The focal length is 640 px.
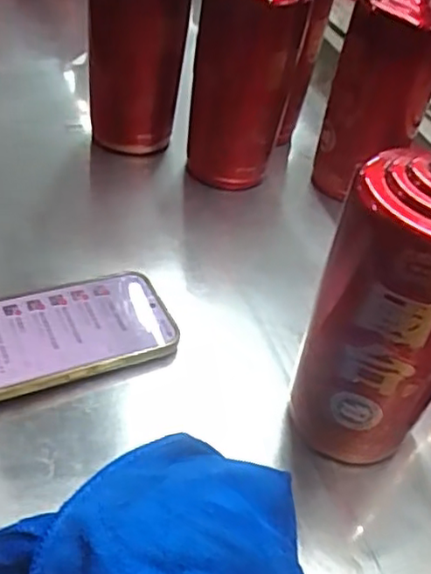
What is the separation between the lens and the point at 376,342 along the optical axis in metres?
0.305

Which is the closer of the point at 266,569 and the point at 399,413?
the point at 266,569

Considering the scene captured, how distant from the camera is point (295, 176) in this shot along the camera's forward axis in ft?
2.085

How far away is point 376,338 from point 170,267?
211mm

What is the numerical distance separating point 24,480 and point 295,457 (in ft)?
0.502

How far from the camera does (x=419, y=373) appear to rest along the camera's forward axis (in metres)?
0.313

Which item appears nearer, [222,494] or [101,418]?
[222,494]

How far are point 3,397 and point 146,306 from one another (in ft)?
0.365

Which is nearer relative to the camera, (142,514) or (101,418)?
(142,514)

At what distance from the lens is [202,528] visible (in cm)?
28.6

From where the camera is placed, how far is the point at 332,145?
0.576 meters

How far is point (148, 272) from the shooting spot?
1.541 ft

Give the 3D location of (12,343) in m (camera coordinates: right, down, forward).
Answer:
(-0.125, 0.035, 0.398)

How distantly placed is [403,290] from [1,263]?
301 mm

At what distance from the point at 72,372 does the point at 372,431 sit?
0.582 feet

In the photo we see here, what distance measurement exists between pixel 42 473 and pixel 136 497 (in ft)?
0.222

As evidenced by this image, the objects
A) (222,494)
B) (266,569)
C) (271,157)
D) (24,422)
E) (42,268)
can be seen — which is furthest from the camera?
(271,157)

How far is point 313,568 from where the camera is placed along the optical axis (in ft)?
1.077

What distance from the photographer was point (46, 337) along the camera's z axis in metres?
0.405

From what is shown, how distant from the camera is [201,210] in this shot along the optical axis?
0.542 metres

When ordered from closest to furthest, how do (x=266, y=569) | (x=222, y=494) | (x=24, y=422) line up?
(x=266, y=569), (x=222, y=494), (x=24, y=422)

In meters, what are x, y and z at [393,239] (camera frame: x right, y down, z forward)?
(0.076, -0.020, 0.273)

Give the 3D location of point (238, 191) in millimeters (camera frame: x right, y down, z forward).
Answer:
(20, -84, 568)
